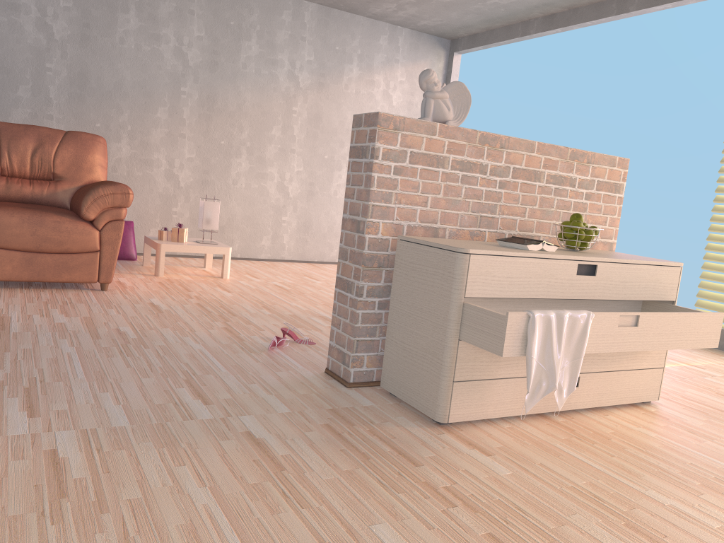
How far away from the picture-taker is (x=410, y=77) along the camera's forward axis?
6.54 m

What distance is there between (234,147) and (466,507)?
4.75 meters

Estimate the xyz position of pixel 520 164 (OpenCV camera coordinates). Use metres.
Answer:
(0.68, -0.46, 2.68)

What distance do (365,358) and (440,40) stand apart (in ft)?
16.7

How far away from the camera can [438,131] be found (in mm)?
2451

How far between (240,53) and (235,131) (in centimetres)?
69

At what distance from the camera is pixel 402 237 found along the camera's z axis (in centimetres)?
234

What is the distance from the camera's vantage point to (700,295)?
13.9 feet

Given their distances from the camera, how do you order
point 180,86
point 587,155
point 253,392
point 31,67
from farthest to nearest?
1. point 180,86
2. point 31,67
3. point 587,155
4. point 253,392

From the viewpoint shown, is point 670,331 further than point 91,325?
No

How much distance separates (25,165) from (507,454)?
11.9 ft

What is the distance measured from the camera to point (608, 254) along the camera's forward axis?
8.72 feet

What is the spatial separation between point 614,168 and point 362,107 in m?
3.75

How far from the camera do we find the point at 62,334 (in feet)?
8.98

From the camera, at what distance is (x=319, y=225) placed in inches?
248

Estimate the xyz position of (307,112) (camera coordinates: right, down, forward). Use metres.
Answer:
(-0.53, -1.53, 6.05)

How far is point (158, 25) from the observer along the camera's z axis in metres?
5.28

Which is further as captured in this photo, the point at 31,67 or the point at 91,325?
the point at 31,67

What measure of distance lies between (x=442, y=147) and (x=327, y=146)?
3.87 metres

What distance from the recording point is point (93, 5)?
5025mm

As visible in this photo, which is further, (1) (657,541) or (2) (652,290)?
(2) (652,290)

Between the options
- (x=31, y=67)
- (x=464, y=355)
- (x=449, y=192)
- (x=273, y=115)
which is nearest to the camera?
(x=464, y=355)

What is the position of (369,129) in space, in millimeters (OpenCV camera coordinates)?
(28, -538, 2367)
